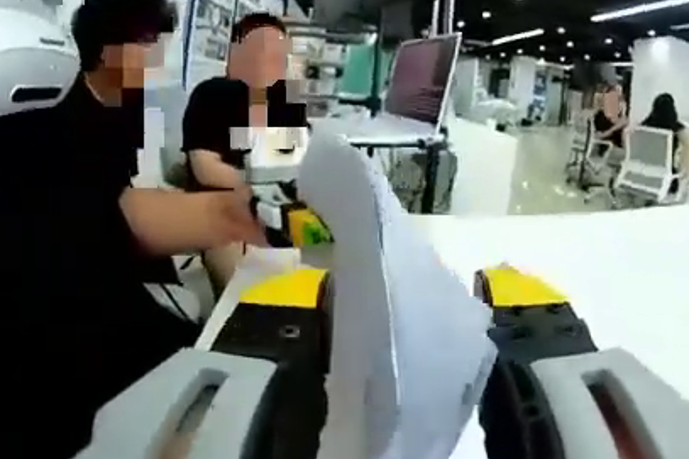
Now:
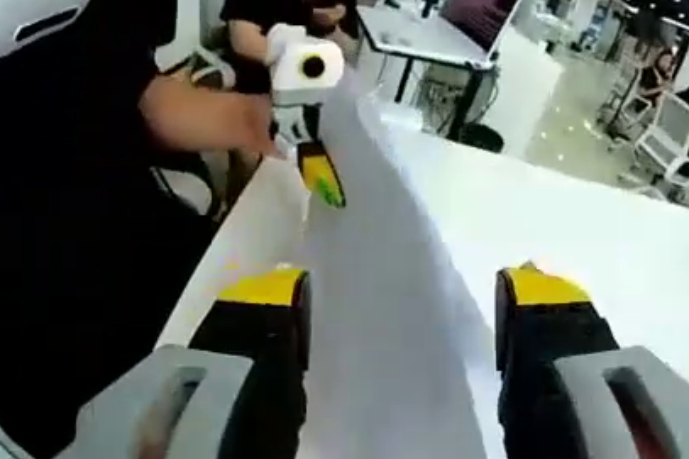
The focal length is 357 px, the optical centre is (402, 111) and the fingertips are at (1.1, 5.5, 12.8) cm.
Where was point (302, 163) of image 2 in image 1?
[286, 219]
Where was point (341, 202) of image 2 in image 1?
[328, 239]
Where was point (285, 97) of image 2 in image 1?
[261, 175]
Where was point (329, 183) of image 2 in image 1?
[314, 225]
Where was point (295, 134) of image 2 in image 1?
[276, 200]
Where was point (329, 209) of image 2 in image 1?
[318, 248]
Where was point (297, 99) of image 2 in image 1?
[272, 177]
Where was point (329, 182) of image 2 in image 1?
[314, 223]
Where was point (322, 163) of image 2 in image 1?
[306, 213]
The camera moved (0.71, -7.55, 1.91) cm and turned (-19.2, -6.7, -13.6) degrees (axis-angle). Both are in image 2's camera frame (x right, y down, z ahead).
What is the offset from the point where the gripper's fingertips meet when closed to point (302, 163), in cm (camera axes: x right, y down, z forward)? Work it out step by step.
In image 1: (286, 219)
Lens distortion: small
Without the rotation = (286, 219) rotated by (19.2, 6.7, 13.6) degrees = (327, 72)
Shift in y = 72 - 163 = -91 px
Pixels from centre = 72 - 111 = -39 px
Depth = (focal length · move down - pixels from centre · move ahead) / shift = (357 · (-7.55) - (-39) · 1.91) / (-91) = (-2695.35 - (-74.49)) / (-91) = -2620.86 / (-91) = 28.8 cm
Right of the camera ≈ -8.4 cm
Down from the camera ≈ 4.4 cm
Offset = (right, down, depth) - fingertips = (-8.4, 4.4, 28.8) - (1.1, 5.5, 12.8) = (-9.5, -1.1, 16.0) cm
Is that point where the fingertips would close? no
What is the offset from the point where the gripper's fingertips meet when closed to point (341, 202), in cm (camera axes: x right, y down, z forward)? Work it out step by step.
In image 1: (328, 239)
Lens distortion: small
Without the rotation = (328, 239) rotated by (19.2, 6.7, 13.6) degrees = (361, 100)
Shift in y = 100 - 202 = -102 px
Pixels from centre = 100 - 111 = -11 px
Depth = (focal length · move down - pixels from centre · move ahead) / shift = (357 · (-7.55) - (-11) · 1.91) / (-102) = (-2695.35 - (-21.01)) / (-102) = -2674.34 / (-102) = 26.2 cm
Right of the camera ≈ -4.7 cm
Down from the camera ≈ 6.9 cm
Offset = (right, down, depth) - fingertips = (-4.7, 6.9, 26.2) - (1.1, 5.5, 12.8) = (-5.8, 1.4, 13.4) cm
Is that point where the fingertips would close? no
